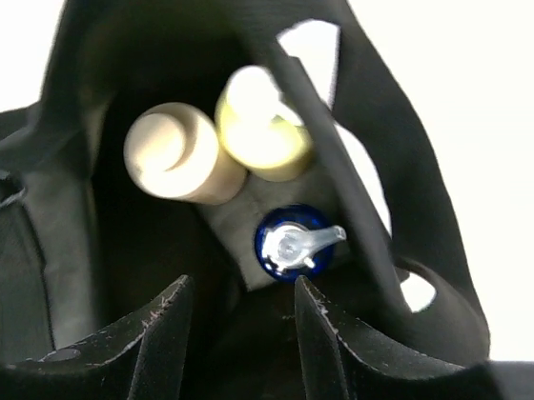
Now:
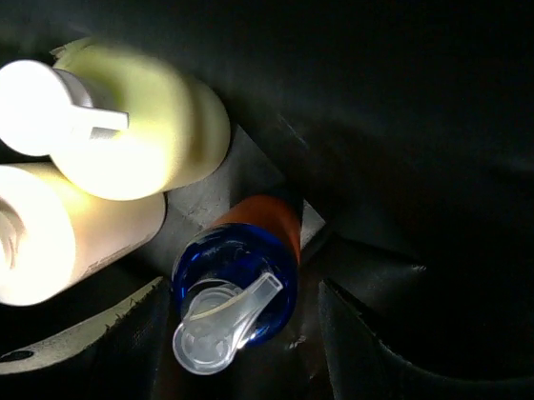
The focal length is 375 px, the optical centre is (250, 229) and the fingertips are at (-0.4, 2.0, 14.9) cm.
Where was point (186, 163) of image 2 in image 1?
[295, 162]
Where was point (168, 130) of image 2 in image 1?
[300, 140]
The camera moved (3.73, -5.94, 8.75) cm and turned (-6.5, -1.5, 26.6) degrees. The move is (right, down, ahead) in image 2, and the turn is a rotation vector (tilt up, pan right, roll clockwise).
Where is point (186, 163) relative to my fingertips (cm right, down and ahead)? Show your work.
In image 1: (295, 162)
Lens distortion: small
Corrected for the turn = (295, 162) rotated by (6.5, 1.5, -26.6) degrees = (260, 102)
Shift in x = 260 - 186 = 74 px
Pixels from centre = 260 - 250 = 10 px
Depth = (focal length × move right - pixels from centre × move ahead) / shift = (375 × 3.73 - 10 × 8.75) / 74 = (1398.75 - 87.5) / 74 = 1311.25 / 74 = 17.7 cm
Right of the camera = (x - centre x) × depth / focal length = (186 - 250) × 17.7 / 375 = -3.0 cm
Down from the camera = (y - centre y) × depth / focal length = (163 - 229) × 17.7 / 375 = -3.1 cm
From the fingertips = (right, down, depth) - fingertips = (-3.0, -3.1, 17.7) - (-0.4, 2.0, 14.9) = (-2.6, -5.1, 2.8) cm
Between the fingers? no
